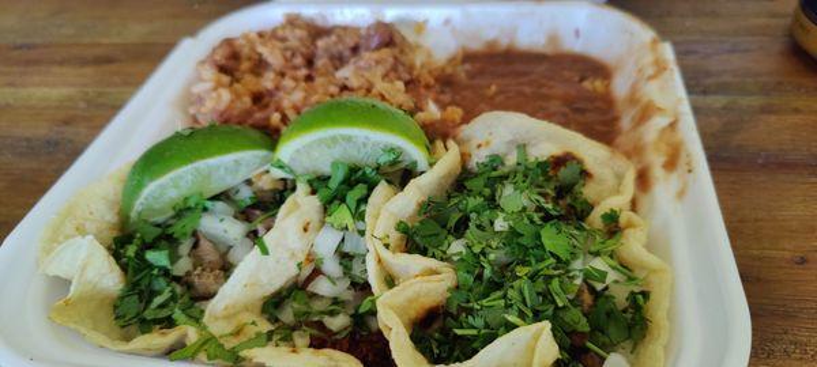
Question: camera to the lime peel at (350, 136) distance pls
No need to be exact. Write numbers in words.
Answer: two hundred eighty millimetres

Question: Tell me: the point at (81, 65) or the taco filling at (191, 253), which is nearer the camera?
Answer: the taco filling at (191, 253)

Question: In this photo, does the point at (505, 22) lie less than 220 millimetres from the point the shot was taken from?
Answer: no

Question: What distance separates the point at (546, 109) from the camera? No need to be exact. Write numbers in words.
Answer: three hundred thirty-one millimetres

